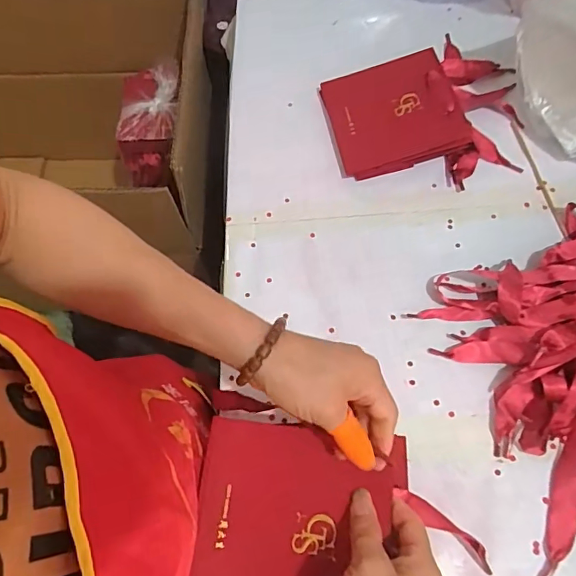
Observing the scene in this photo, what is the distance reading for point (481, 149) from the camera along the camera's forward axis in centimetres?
54.6

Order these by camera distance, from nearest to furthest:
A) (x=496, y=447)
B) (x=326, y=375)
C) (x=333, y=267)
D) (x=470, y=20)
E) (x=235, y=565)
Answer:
(x=326, y=375), (x=235, y=565), (x=496, y=447), (x=333, y=267), (x=470, y=20)

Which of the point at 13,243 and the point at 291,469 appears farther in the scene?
the point at 291,469

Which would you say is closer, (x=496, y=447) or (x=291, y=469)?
(x=291, y=469)

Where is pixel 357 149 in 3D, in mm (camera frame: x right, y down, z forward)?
(79, -160, 555)

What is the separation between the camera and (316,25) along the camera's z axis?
0.679 m

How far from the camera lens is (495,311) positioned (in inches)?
18.06

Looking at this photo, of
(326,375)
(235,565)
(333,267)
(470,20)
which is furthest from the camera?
(470,20)

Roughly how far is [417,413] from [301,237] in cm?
21.5

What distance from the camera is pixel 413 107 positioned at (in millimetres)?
552

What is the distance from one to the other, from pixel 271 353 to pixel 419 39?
21.85 inches

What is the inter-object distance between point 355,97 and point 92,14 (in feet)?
1.570

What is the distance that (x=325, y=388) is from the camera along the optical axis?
0.947 feet

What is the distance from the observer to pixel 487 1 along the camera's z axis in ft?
2.167

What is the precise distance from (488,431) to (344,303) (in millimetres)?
175

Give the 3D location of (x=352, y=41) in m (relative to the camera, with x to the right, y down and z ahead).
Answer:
(0.088, -0.336, 0.657)

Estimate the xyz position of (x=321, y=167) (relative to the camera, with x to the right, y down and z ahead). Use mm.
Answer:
(38, -138, 552)

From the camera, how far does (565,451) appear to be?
41.4cm

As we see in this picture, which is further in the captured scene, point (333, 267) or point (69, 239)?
point (333, 267)

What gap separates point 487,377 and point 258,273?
244 millimetres

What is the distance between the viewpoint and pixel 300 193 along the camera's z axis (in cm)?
54.3

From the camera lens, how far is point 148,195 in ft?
1.827

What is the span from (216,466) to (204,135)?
0.556 meters
